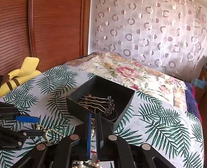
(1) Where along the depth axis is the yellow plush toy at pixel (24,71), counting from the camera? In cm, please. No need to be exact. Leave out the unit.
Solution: 53
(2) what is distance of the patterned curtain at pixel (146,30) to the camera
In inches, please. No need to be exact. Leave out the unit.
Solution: 67
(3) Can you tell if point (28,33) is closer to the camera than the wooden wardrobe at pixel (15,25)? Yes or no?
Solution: no
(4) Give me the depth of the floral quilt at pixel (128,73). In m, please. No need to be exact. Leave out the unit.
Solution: 1.15
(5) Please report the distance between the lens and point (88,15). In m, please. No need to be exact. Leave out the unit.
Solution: 1.94
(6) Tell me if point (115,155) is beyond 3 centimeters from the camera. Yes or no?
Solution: yes
